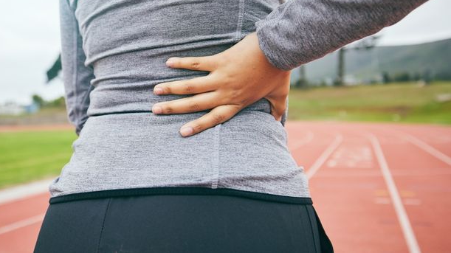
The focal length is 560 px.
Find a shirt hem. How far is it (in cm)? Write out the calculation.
Position in the image: (179, 191)
Edges: (51, 198), (310, 198)
Size in pixels = 310 - 51 = 259 px
True size ≈ 33.0 cm
Depth = focal length × true size / size in pixels = 560 × 33.0 / 259 = 71.4 cm
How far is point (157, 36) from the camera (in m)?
0.786
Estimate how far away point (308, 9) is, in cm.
72.7
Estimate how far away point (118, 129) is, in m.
0.770
